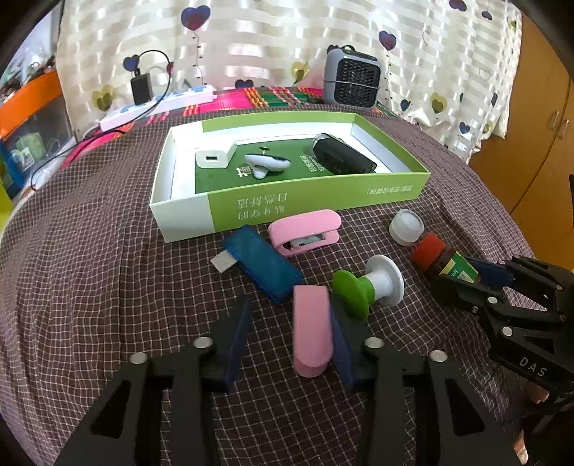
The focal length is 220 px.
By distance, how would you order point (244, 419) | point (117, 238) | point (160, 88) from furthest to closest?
point (160, 88)
point (117, 238)
point (244, 419)

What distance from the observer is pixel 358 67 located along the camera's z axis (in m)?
0.296

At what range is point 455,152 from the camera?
2.171 feet

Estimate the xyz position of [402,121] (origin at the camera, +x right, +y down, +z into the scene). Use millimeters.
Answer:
(266, -280, 400)

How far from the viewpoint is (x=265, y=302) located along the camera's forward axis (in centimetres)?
12.7

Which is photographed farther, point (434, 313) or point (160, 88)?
point (160, 88)

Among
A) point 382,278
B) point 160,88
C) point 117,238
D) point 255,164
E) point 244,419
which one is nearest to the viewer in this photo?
point 244,419

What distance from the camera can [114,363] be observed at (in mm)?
87

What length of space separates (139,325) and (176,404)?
8.5 cm

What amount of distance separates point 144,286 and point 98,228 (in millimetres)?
92

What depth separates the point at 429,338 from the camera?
0.372 feet

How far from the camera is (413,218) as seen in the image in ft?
0.529

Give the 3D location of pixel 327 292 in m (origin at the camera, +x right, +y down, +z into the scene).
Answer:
(0.021, 0.025, 0.111)

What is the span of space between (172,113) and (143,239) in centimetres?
32.4

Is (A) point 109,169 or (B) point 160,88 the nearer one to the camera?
(A) point 109,169

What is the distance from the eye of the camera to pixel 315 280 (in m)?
0.138

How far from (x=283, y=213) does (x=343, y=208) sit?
5.3cm

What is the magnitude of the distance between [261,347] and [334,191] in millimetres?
116

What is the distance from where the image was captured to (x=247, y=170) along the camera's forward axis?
0.202 metres

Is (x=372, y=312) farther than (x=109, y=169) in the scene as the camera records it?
No

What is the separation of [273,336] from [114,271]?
123mm

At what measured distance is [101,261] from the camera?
0.128 meters

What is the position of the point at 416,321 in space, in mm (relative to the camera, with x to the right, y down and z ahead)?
(87, 52, 123)
